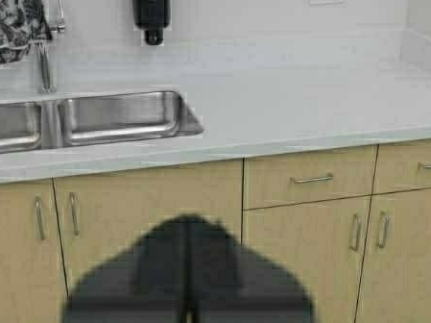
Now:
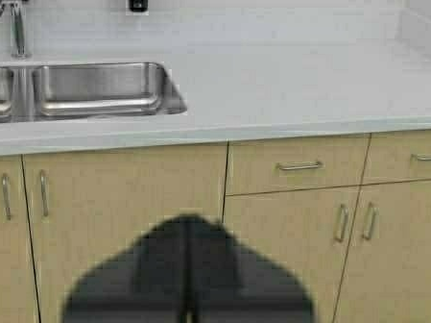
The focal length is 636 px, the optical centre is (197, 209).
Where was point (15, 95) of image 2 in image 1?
[43, 127]
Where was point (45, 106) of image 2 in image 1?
[71, 136]
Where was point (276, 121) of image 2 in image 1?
[287, 137]
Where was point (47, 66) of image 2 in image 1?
[71, 99]
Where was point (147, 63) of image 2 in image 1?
[164, 92]
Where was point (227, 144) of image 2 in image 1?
[243, 160]
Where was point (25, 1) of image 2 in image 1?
[49, 40]
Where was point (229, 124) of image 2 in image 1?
[243, 142]
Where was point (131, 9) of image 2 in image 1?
[146, 42]
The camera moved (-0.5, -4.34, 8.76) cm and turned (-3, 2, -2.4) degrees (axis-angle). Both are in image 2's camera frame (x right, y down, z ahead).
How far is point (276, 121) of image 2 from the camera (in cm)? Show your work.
Same point in image 1: (287, 137)
Lens distortion: small
Without the rotation = (287, 137) rotated by (3, -2, 2.4) degrees = (269, 107)
Disparity in y = 107 − 121 = -14 px
Pixels from centre = 107 − 209 = -102 px
Depth = (focal length × move down − pixels from centre × move ahead) ÷ disparity = (636 × (-4.34) − (-102) × 8.76) ÷ (-14) = (-2760.24 − (-893.52)) ÷ (-14) = -1866.72 ÷ (-14) = 133.3 cm
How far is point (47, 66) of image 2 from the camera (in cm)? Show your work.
Same point in image 1: (71, 99)
Lens distortion: small
Without the rotation = (71, 99) rotated by (3, -2, 2.4) degrees = (52, 58)
Disparity in y = 58 − 66 = -8 px, too small to triangulate
Depth by eye ≈ 162.0 cm
